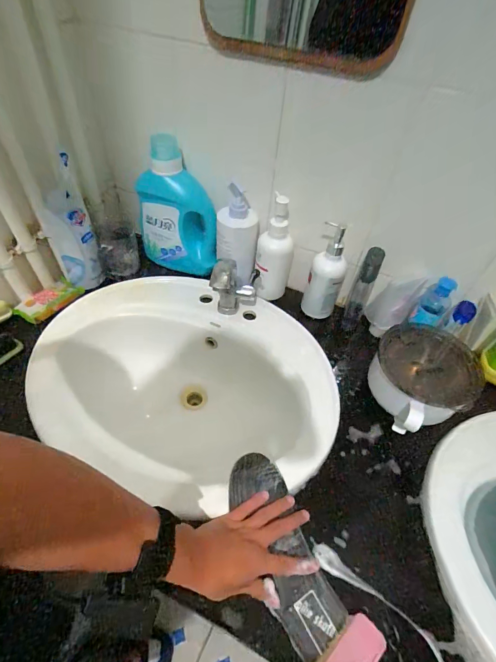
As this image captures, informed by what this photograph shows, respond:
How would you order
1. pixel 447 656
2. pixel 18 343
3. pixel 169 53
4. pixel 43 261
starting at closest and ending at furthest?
pixel 447 656, pixel 169 53, pixel 18 343, pixel 43 261

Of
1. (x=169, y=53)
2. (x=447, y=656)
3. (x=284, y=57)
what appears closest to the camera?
(x=447, y=656)

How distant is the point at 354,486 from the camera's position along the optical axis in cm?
49.7

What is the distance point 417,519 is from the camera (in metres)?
0.47

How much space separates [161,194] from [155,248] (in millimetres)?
130

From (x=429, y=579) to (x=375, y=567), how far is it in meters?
0.07

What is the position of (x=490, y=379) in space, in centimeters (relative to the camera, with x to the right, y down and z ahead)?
(43.7, 8.8, 60.4)

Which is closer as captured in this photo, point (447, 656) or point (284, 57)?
point (447, 656)

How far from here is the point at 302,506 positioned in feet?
1.56

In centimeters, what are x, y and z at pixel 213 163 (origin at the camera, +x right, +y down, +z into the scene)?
(-7.4, -35.6, 71.6)

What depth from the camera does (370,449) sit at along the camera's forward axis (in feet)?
1.75

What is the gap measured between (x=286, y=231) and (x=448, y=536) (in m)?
0.54

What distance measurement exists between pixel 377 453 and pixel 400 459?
35mm

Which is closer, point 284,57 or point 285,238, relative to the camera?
point 284,57

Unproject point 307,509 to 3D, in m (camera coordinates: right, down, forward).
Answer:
(0.084, 0.251, 0.472)

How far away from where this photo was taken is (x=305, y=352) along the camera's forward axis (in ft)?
2.09

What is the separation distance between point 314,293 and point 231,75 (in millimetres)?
391

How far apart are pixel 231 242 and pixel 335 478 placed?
46.1 centimetres

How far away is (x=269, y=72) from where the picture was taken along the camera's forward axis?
19.97 inches

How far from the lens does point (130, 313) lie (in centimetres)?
67.9

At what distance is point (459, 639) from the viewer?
0.39 metres

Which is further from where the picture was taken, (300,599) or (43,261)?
(43,261)

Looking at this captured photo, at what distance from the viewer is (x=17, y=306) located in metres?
0.65
